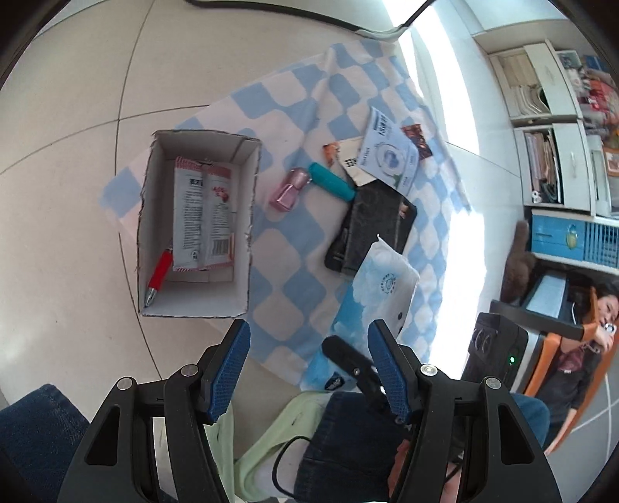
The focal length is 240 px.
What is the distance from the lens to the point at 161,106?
209 mm

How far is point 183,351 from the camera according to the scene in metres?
0.27

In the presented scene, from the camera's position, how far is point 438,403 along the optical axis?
5.4 centimetres

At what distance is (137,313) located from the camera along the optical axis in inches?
8.91

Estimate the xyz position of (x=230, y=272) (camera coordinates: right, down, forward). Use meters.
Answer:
(-0.100, 0.018, 0.299)

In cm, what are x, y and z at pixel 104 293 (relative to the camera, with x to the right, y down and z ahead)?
(-23.0, 4.0, 19.4)

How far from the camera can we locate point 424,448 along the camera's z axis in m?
0.04

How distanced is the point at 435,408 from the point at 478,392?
0.02 m

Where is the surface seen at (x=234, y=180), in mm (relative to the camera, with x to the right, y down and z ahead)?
(-91, -96, 276)

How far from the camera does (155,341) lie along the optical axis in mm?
244

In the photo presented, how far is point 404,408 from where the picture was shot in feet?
0.20

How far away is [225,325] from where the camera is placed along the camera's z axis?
31.6 cm

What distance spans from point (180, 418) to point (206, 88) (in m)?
0.35

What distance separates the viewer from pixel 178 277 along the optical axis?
0.846ft

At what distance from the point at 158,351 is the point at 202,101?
33.2 cm
